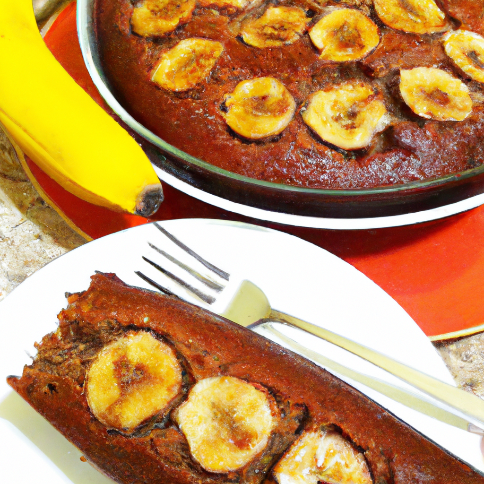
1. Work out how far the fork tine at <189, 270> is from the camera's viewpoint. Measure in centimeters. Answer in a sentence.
Relative to the camera, the fork tine at <189, 270> sits at a depth of 24.8 cm.
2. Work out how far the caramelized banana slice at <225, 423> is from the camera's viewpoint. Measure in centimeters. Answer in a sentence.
Relative to the camera, the caramelized banana slice at <225, 423> sits at a depth of 20.1 cm.
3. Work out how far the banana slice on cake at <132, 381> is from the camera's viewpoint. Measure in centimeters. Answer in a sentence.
Relative to the camera, the banana slice on cake at <132, 381> sits at a depth of 20.7 cm.
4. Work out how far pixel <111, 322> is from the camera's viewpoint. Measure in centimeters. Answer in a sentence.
Relative to the camera, pixel <111, 322> sits at a depth of 21.6 cm.
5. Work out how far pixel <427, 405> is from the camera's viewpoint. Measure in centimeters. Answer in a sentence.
Relative to the camera, pixel <427, 405> sits at a depth of 23.1 cm.
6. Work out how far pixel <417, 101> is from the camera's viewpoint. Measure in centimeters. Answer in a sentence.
Relative to the camera, pixel <417, 101> sits at a depth of 24.8 cm.
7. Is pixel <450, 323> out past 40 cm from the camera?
no
